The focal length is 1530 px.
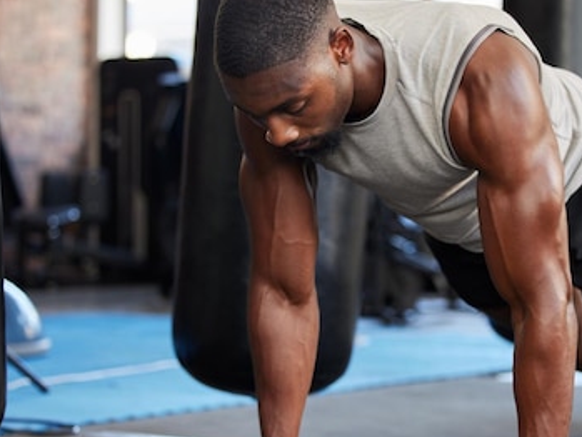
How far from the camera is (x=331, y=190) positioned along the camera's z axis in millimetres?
2798

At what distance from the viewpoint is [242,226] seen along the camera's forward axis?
9.02 feet

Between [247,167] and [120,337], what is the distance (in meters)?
3.97

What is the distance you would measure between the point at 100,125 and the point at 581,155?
837 centimetres

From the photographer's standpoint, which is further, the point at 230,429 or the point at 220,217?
the point at 230,429

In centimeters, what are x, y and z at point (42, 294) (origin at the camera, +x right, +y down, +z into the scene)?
(-142, 43, 879)

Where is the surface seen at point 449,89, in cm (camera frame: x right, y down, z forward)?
(20, -17, 197)

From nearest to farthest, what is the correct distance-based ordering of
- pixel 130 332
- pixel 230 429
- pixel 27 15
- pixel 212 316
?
pixel 212 316, pixel 230 429, pixel 130 332, pixel 27 15

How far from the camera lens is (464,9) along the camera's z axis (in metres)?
2.07

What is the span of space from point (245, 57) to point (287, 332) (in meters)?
0.50

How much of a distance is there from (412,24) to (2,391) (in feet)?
2.41

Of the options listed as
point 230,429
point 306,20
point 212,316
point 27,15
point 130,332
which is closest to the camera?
point 306,20

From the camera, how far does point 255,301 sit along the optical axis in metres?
2.23

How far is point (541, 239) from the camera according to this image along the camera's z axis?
6.37ft

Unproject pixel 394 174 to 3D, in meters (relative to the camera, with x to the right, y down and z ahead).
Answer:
(0.14, -0.06, 2.10)

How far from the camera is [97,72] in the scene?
419 inches

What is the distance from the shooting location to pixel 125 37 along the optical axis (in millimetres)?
10867

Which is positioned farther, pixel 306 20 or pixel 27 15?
pixel 27 15

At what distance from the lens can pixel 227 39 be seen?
189cm

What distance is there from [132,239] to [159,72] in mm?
1253

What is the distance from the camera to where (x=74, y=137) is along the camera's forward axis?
10657 mm

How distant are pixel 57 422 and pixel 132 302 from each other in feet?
15.4

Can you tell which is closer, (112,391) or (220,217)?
(220,217)
